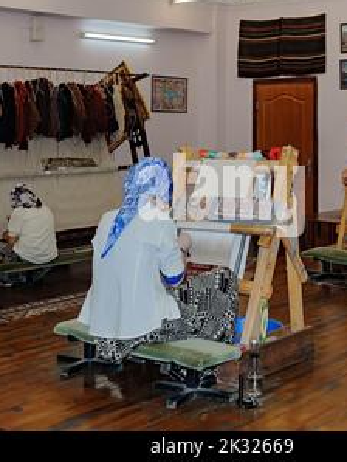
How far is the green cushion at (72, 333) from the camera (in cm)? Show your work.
Endpoints: (53, 327), (97, 341)
Real size ≈ 22.9 cm
Size in pixels = √((97 − 53)² + (341 − 327)²) = 46 px
Focal length ≈ 790 px
Distance from the camera = focal length × real size ÷ size in pixels = 790 × 22.9 ÷ 46 = 393.3 cm
